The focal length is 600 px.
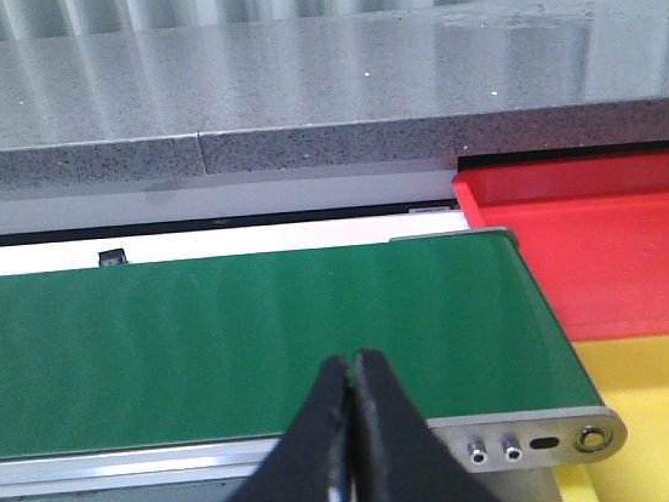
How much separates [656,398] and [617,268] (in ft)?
0.454

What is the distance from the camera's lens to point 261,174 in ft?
1.751

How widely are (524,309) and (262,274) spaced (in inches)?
5.84

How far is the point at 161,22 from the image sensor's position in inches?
42.80

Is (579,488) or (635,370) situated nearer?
(579,488)

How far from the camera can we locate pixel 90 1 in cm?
107.5

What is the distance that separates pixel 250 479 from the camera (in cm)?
7.4

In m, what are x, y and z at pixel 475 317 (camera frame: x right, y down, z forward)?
(0.071, 0.033, 0.299)

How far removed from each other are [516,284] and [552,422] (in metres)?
0.096

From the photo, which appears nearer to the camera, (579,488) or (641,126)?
(579,488)

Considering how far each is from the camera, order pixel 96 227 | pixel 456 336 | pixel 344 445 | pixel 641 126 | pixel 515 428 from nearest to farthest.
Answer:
pixel 344 445 → pixel 515 428 → pixel 456 336 → pixel 641 126 → pixel 96 227

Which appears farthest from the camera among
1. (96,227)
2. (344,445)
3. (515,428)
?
(96,227)

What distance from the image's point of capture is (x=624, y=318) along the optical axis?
0.397 metres

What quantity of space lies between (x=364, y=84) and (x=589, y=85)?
0.212 meters

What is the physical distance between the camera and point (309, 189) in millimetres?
555

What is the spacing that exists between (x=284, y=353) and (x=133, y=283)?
121 mm

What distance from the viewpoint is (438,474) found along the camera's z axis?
0.242 ft

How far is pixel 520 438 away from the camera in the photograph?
240mm

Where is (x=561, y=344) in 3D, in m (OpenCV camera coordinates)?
(0.105, 0.043, 0.276)

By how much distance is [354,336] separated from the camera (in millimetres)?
296

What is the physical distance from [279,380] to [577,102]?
36.6 centimetres

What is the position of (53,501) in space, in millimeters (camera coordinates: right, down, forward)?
(-118, 105, 259)
